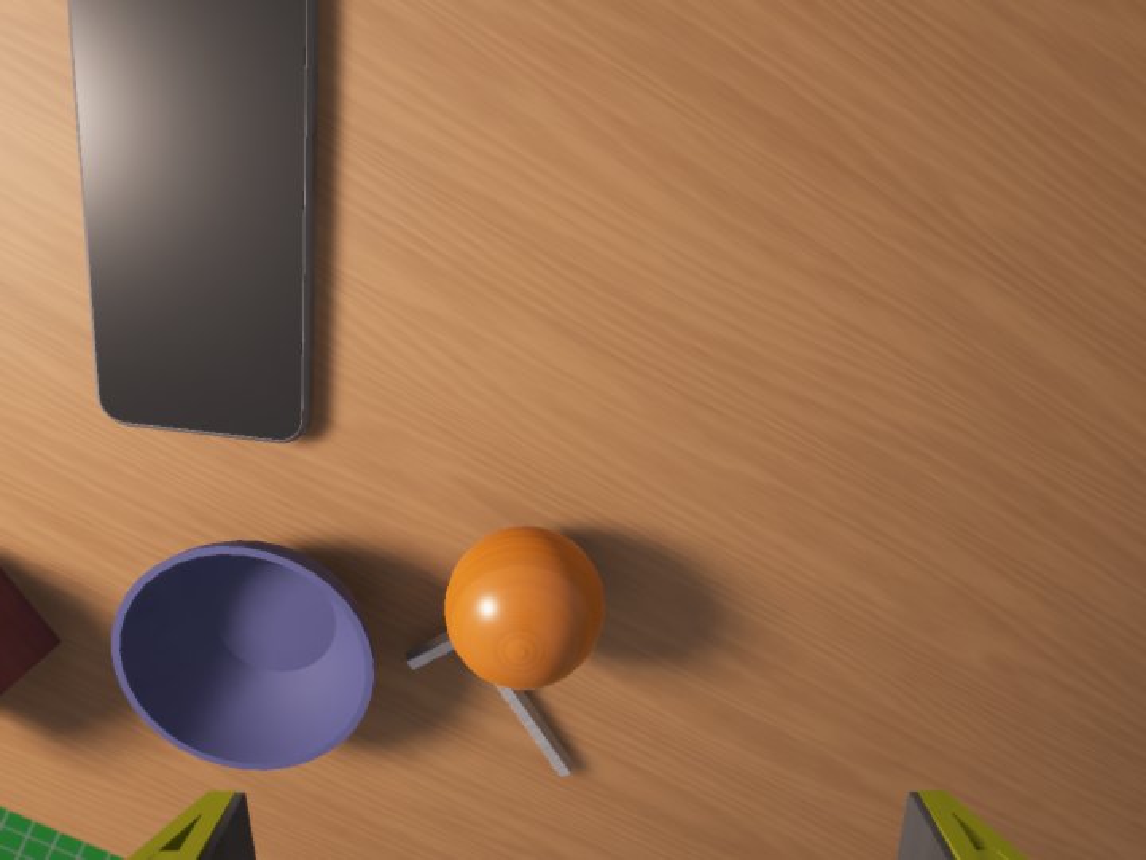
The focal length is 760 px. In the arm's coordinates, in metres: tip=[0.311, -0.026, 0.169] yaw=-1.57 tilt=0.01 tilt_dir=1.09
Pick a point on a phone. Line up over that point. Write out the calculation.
Phone: at (199, 211)
Spot straight below the gripper: (575, 449)
Offset right in the image: about -0.124 m
Offset up in the image: about 0.085 m
Image right, in the arm's axes = (cos(yaw), sin(yaw)) = (cos(-1.57), sin(-1.57)) = (0.001, -1.000)
Image up, in the arm's axes = (-sin(yaw), cos(yaw)) = (1.000, 0.001)
Move = offset right * image right + offset up * image up = -0.124 * (0.001, -1.000) + 0.085 * (1.000, 0.001) = (0.085, 0.124) m
Goal = tip + move = (0.311, -0.026) + (0.085, 0.124) = (0.396, 0.098) m
Length of the move = sqrt(0.085^2 + 0.124^2) = 0.150 m
Lined up before moving (within 0.02 m)? 0.150 >= 0.02, so no
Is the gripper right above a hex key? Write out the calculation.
Hex key: at (511, 698)
Spot straight below the gripper: (575, 449)
Offset right in the image: about -0.026 m
Offset up in the image: about -0.105 m
Image right, in the arm's axes = (cos(yaw), sin(yaw)) = (cos(-1.57), sin(-1.57)) = (0.001, -1.000)
Image up, in the arm's axes = (-sin(yaw), cos(yaw)) = (1.000, 0.001)
Move = offset right * image right + offset up * image up = -0.026 * (0.001, -1.000) + (-0.105) * (1.000, 0.001) = (-0.105, 0.026) m
Goal = tip + move = (0.311, -0.026) + (-0.105, 0.026) = (0.206, 0.000) m
Length of the move = sqrt((-0.105)^2 + 0.026^2) = 0.108 m
Lined up (within 0.02 m)? 0.108 >= 0.02, so no
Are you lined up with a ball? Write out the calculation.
Ball: at (524, 607)
Spot straight below the gripper: (575, 449)
Offset right in the image: about -0.017 m
Offset up in the image: about -0.035 m
Image right, in the arm's axes = (cos(yaw), sin(yaw)) = (cos(-1.57), sin(-1.57)) = (0.001, -1.000)
Image up, in the arm's axes = (-sin(yaw), cos(yaw)) = (1.000, 0.001)
Move = offset right * image right + offset up * image up = -0.017 * (0.001, -1.000) + (-0.035) * (1.000, 0.001) = (-0.035, 0.017) m
Goal = tip + move = (0.311, -0.026) + (-0.035, 0.017) = (0.276, -0.009) m
Length of the move = sqrt((-0.035)^2 + 0.017^2) = 0.039 m
Lined up (within 0.02 m)? 0.039 >= 0.02, so no
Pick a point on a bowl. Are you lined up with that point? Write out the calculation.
Bowl: at (244, 655)
Spot straight below the gripper: (575, 449)
Offset right in the image: about -0.134 m
Offset up in the image: about -0.087 m
Image right, in the arm's axes = (cos(yaw), sin(yaw)) = (cos(-1.57), sin(-1.57)) = (0.001, -1.000)
Image up, in the arm's axes = (-sin(yaw), cos(yaw)) = (1.000, 0.001)
Move = offset right * image right + offset up * image up = -0.134 * (0.001, -1.000) + (-0.087) * (1.000, 0.001) = (-0.087, 0.134) m
Goal = tip + move = (0.311, -0.026) + (-0.087, 0.134) = (0.224, 0.108) m
Length of the move = sqrt((-0.087)^2 + 0.134^2) = 0.160 m
Lined up (within 0.02 m)? 0.160 >= 0.02, so no
